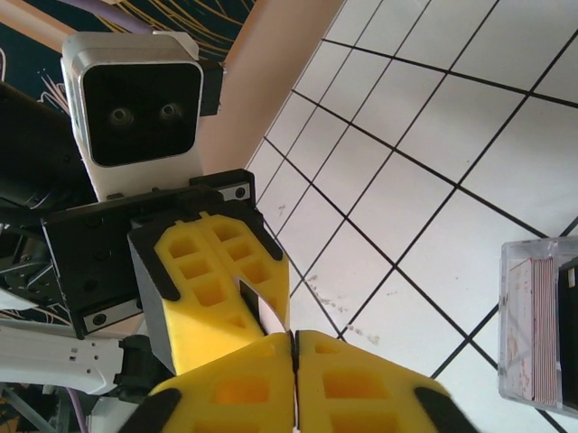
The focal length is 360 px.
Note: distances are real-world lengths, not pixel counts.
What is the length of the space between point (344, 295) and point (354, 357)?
34.6 cm

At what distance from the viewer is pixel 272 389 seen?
6.4cm

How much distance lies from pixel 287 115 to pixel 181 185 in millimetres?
493

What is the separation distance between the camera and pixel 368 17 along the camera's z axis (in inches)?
21.30

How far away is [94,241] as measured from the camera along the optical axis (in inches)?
5.83

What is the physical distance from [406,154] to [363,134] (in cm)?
8.5

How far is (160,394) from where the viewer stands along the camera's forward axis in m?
0.062

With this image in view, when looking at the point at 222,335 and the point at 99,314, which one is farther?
the point at 99,314

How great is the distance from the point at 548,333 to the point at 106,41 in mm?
270

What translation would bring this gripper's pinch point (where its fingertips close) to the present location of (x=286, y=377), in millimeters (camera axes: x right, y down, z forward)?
(-2, -5, -26)

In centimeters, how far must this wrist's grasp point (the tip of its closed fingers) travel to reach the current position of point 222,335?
3.3

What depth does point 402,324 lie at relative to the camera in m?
0.344

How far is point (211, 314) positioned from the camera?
0.384 ft

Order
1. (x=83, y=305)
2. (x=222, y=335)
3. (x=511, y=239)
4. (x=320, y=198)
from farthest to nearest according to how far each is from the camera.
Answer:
(x=320, y=198), (x=511, y=239), (x=83, y=305), (x=222, y=335)

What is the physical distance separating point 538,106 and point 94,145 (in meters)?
0.346

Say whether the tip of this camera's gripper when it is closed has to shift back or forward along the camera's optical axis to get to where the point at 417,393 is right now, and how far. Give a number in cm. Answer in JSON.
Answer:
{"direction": "back", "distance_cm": 3.2}

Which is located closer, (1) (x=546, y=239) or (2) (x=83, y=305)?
(2) (x=83, y=305)

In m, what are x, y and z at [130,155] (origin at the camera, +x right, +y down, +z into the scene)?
(-0.067, -0.027, 0.151)

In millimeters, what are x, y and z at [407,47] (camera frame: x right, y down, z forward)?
(153, -222, 455)

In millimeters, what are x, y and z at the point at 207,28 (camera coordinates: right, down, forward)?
(-143, -338, 623)

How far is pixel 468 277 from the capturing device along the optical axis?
310 millimetres

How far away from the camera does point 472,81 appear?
1.201ft

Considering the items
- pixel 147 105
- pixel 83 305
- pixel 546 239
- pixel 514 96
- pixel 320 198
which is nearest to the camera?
pixel 147 105

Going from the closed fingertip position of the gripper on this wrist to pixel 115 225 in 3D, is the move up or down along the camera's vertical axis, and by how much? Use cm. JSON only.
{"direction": "up", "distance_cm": 3.2}

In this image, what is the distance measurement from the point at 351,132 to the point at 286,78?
26.9 cm

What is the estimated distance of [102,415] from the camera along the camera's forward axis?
895 mm
